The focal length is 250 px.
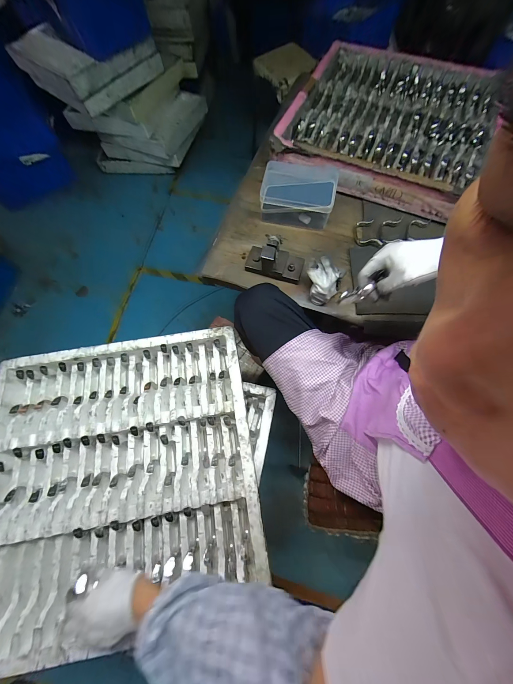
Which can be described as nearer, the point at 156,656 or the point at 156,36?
the point at 156,656

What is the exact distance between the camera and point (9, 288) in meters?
1.403

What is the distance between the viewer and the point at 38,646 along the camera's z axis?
0.409 m

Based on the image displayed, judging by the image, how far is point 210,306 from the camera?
1.495 m

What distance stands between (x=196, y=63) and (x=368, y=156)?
1939mm

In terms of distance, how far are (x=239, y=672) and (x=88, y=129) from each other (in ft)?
8.061

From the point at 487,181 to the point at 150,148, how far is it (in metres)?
1.856

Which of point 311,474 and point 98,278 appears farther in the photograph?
point 98,278

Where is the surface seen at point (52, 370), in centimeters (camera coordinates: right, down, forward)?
(-49.3, 6.9, 60.5)

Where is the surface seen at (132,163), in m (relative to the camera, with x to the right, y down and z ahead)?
(-0.897, -1.290, 1.810)

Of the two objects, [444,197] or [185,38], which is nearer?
[444,197]

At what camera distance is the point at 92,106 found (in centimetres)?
132.9

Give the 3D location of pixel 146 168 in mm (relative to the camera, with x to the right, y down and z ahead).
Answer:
(-809, -1281, 1843)

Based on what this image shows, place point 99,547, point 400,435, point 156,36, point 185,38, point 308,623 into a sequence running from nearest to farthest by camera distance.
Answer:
1. point 400,435
2. point 308,623
3. point 99,547
4. point 156,36
5. point 185,38

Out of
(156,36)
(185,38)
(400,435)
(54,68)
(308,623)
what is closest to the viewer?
(400,435)

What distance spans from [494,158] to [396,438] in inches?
33.43

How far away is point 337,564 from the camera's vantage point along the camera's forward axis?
39.44 inches

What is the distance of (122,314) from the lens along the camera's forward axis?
1.496m

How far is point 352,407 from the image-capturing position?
0.476 m

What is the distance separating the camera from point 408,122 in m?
0.760

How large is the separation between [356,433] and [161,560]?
17.13 inches

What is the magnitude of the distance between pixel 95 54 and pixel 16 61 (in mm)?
408

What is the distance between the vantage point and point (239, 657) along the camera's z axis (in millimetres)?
279
